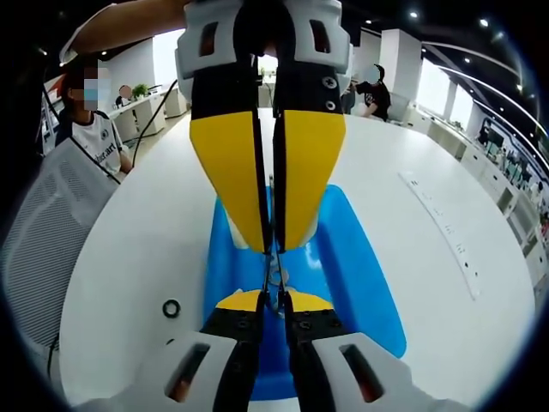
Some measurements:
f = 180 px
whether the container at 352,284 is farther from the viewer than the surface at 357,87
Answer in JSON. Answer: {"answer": false}
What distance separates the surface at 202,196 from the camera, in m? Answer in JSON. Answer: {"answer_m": 0.24}
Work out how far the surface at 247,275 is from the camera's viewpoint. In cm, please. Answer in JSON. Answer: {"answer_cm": 16}
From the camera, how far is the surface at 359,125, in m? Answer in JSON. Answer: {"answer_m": 0.53}
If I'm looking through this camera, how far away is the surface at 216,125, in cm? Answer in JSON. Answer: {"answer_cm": 5}
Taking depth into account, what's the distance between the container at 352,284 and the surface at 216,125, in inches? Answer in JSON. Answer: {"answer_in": 6}
